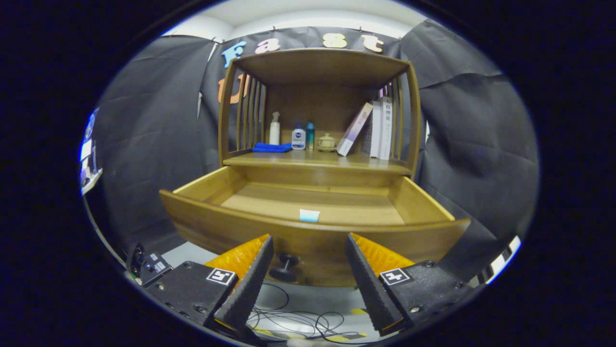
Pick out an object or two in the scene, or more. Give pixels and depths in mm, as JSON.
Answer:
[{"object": "white spray bottle", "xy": [275, 128], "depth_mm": 669}, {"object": "small white bottle", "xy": [298, 139], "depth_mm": 680}, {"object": "roof shelf", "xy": [320, 65], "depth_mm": 407}, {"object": "lidded ceramic pot", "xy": [326, 141], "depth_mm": 636}, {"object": "wooden drawer", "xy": [313, 236], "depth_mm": 151}, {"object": "folded blue cloth", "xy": [272, 147], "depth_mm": 600}]

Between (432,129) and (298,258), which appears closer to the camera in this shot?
(298,258)

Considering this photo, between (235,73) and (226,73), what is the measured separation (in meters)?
0.038

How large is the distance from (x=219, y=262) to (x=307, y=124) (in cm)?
68.9

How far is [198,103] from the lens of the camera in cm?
88.4

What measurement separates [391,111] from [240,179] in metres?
0.604

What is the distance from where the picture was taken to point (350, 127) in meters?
0.571

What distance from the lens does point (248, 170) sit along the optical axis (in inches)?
19.60

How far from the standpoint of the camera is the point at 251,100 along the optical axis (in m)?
0.520

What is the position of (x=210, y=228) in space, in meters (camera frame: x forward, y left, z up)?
(0.177, 0.148, -0.088)

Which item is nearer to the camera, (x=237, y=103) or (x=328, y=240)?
(x=328, y=240)

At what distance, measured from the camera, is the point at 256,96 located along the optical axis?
1.844 feet

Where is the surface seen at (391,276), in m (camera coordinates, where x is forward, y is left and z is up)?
(0.062, -0.047, -0.068)

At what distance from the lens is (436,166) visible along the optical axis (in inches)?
28.65

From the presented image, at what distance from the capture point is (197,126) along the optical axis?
95.1 centimetres

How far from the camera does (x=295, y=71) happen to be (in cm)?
46.2

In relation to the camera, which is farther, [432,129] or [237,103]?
[237,103]

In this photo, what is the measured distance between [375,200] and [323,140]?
1.162ft
